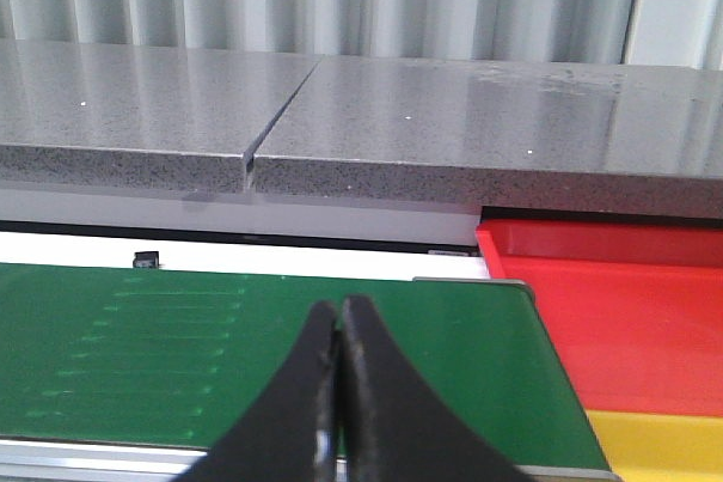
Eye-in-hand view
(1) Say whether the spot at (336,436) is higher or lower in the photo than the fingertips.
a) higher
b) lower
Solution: b
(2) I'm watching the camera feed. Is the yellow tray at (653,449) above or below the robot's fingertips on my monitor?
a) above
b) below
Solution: b
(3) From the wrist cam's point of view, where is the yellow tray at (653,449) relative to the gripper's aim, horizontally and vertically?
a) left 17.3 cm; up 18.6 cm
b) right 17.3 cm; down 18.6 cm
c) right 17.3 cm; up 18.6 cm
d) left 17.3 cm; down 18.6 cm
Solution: b
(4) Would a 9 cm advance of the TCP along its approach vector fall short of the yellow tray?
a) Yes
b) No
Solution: a
